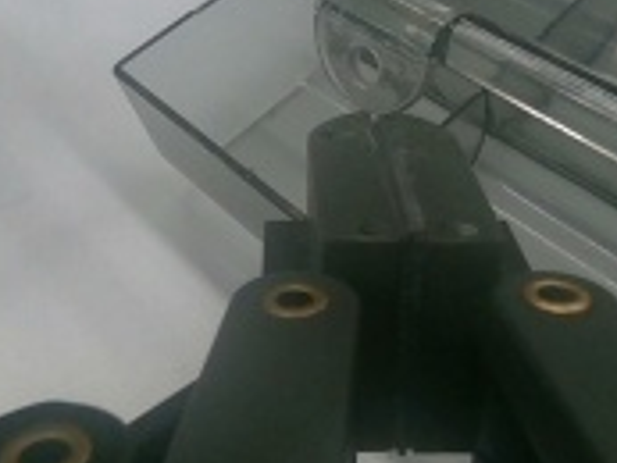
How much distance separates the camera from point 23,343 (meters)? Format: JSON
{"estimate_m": 0.198}
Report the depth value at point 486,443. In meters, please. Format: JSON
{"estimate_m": 0.080}
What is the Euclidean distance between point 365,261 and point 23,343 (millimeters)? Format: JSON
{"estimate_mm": 142}
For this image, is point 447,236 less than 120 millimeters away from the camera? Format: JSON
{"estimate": true}
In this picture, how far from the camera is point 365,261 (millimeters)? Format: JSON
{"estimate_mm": 81}
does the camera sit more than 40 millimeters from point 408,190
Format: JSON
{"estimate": true}
